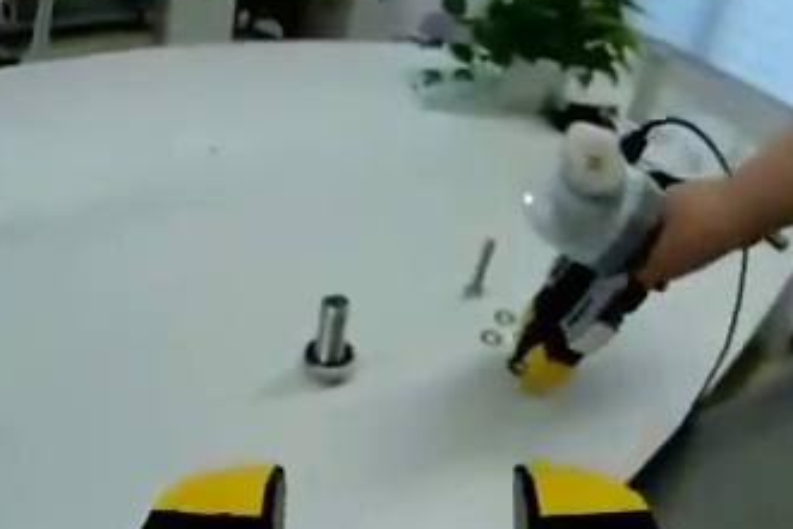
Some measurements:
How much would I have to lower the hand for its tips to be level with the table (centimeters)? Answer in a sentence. The tips are 17.4 centimetres up.
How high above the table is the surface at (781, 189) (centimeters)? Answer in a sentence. Its height is 21.7 centimetres.
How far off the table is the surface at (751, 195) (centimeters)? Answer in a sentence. It's 20.4 centimetres up.
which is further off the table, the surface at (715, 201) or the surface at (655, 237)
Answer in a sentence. It's the surface at (715, 201).
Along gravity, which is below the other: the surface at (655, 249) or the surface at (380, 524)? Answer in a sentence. The surface at (380, 524) is lower.
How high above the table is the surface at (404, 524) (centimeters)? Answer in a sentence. It's 0.0 centimetres up.
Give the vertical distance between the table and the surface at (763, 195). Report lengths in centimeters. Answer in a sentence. It's 20.8 centimetres up.
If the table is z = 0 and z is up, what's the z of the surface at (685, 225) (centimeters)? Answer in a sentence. It's 17.2 centimetres up.
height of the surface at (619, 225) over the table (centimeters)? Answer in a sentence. Its height is 16.8 centimetres.
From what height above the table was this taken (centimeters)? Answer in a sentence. It's 28.4 centimetres up.
